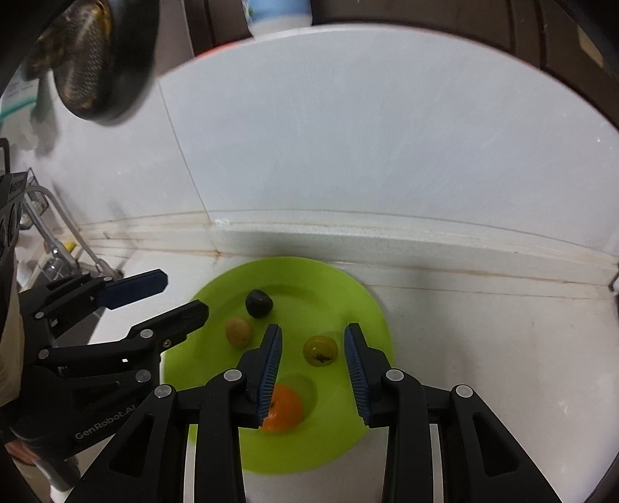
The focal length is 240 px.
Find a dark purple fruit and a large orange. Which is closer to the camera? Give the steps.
Dark purple fruit: pixel (259, 304), depth ≈ 22.4 cm
Large orange: pixel (284, 416), depth ≈ 14.3 cm
Depths: 14.3 < 22.4
Closer to the camera: large orange
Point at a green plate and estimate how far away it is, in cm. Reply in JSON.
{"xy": [317, 299], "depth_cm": 23.7}
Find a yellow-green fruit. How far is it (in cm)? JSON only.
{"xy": [319, 348], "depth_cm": 18.2}
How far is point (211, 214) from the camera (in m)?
0.28
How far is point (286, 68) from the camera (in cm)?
14.0
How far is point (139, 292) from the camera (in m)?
0.13
